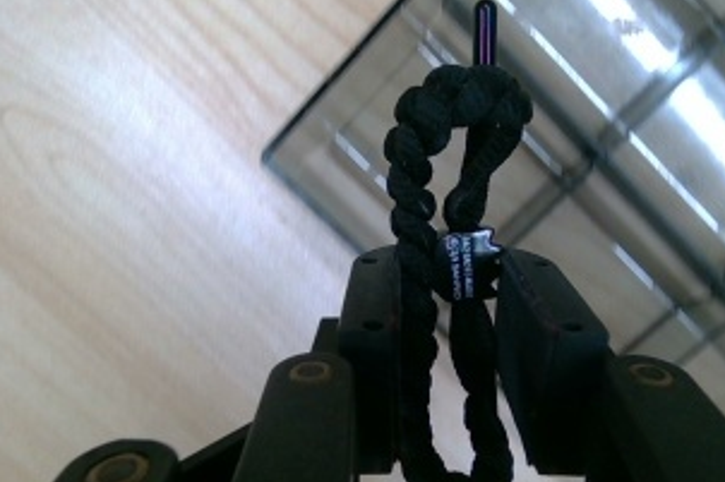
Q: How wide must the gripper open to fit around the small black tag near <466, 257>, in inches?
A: I'd put it at 0.5 in.
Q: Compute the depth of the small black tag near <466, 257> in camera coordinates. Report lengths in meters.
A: 0.098 m or so.
